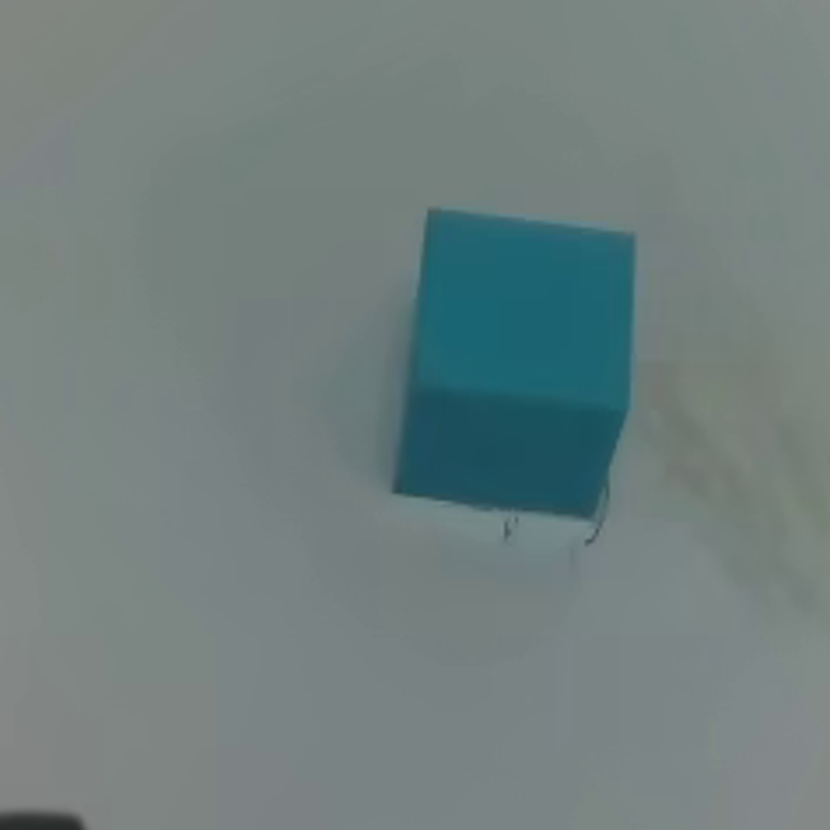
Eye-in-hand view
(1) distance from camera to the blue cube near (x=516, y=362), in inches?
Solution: 14.3 in
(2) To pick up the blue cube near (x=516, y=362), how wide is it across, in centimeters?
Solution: 3.8 cm
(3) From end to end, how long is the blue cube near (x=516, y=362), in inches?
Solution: 2.3 in
